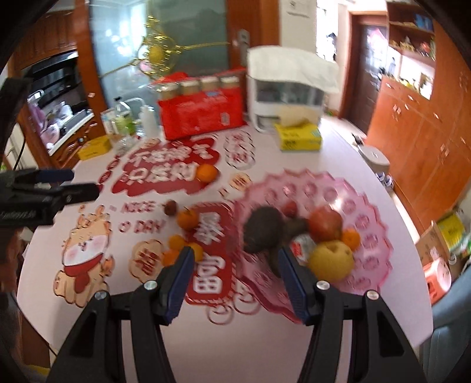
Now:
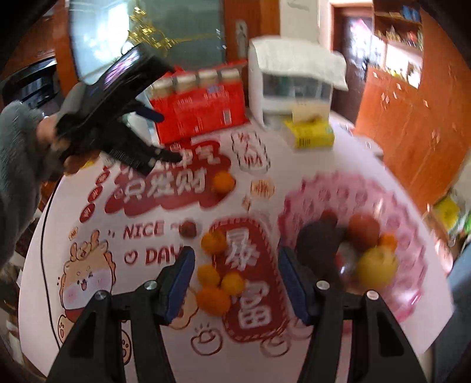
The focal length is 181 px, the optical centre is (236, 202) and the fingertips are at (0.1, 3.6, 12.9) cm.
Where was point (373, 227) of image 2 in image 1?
[332, 221]
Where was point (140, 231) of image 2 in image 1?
[136, 207]
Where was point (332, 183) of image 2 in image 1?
[299, 179]
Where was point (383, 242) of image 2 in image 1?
[344, 238]
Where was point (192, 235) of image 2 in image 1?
[173, 214]
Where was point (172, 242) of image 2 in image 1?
[157, 217]
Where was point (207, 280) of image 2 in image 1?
[174, 246]
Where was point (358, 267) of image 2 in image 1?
[311, 256]
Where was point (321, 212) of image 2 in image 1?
[283, 203]
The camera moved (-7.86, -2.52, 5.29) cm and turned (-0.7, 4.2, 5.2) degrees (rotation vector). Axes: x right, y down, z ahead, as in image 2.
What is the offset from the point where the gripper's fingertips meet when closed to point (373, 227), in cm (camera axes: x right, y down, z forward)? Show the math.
In image 1: (332, 221)
Lens distortion: too large to triangulate
Estimated depth: about 21.9 cm
Right of the camera: about 21.3 cm
Down from the camera: about 3.9 cm
Offset = (right, down, depth) - fingertips = (21.3, 3.9, 21.9) - (0.1, 3.6, 12.9) = (21.2, 0.3, 9.0) cm
Between the fingers? no
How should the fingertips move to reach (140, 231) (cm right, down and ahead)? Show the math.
In image 1: (136, 207)
Lens distortion: too large to triangulate
Estimated depth: about 30.8 cm
Right of the camera: about -18.2 cm
Down from the camera: about 5.4 cm
Offset = (right, down, depth) - fingertips = (-18.2, 5.4, 30.8) - (0.1, 3.6, 12.9) = (-18.3, 1.8, 17.9) cm
Between the fingers? no
